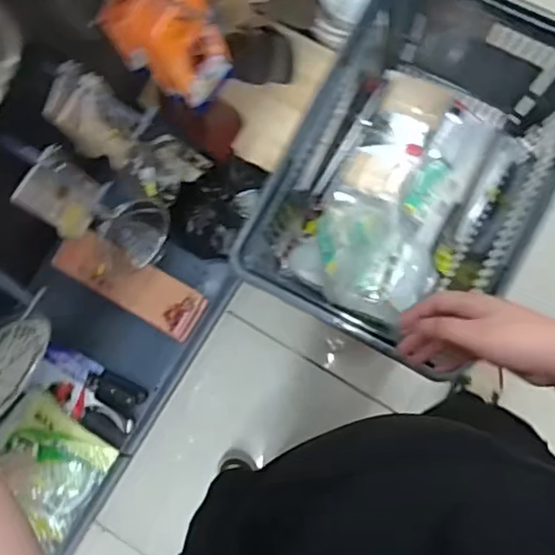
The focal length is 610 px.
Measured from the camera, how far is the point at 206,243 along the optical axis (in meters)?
1.31

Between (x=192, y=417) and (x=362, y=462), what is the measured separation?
3.574 feet

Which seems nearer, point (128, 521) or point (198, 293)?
point (198, 293)

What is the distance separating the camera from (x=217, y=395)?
147.3 centimetres

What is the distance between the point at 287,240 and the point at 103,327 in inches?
22.70

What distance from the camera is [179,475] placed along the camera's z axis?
145.1 cm

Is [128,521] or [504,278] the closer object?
[504,278]

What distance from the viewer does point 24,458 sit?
105.5 cm

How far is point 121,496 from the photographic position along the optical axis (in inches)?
56.34

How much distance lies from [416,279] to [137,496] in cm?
92.1

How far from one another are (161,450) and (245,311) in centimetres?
39.7

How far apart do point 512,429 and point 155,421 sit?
3.073 ft

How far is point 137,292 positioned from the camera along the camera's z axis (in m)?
1.28

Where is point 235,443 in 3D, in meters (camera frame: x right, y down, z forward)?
(-0.108, 0.412, 1.449)

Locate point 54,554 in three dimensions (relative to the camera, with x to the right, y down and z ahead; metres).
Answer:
(-0.487, 0.605, 1.259)

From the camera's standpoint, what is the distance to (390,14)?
2.829 feet

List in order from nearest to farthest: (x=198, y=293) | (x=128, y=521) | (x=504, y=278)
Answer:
(x=504, y=278) < (x=198, y=293) < (x=128, y=521)

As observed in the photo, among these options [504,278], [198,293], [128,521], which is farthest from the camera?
[128,521]

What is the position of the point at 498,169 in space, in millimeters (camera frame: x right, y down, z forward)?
(333, -159, 953)

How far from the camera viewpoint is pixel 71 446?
127.0 cm

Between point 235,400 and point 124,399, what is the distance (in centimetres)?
29.6

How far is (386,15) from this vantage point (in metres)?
0.86
